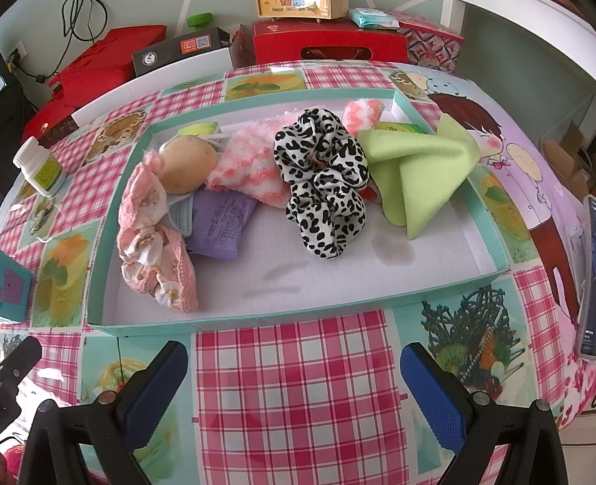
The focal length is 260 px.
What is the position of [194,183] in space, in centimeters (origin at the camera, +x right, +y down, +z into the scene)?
(-7.4, -4.5, 17.3)

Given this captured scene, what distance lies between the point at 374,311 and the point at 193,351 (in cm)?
12.0

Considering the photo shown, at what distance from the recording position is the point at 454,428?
52mm

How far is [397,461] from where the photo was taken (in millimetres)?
100

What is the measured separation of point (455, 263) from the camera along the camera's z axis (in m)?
0.16

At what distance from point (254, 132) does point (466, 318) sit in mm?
221

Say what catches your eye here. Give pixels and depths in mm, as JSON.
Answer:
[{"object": "folded green cloth", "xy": [420, 170], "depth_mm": 151}, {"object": "checked tabletop", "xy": [299, 391], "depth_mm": 130}, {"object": "beige round ball", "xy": [187, 163], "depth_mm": 168}, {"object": "fuzzy pink-and-white sock", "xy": [245, 170], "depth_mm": 158}, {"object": "leopard-print scrunchie", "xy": [325, 187], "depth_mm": 156}, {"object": "purple packet", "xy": [221, 223], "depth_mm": 177}]

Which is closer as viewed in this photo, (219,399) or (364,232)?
(219,399)

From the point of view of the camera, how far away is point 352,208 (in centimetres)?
15.0

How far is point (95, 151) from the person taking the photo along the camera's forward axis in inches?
11.68

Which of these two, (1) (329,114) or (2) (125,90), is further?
(2) (125,90)

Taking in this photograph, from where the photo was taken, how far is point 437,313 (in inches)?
5.80

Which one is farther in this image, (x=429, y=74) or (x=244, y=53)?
(x=244, y=53)

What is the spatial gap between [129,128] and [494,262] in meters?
0.48

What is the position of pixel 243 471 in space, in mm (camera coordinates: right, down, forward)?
(-31, 131, 102)

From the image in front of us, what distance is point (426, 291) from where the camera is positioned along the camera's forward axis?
12.9 cm

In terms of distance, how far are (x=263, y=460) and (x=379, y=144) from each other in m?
0.21

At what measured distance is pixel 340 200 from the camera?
0.15m
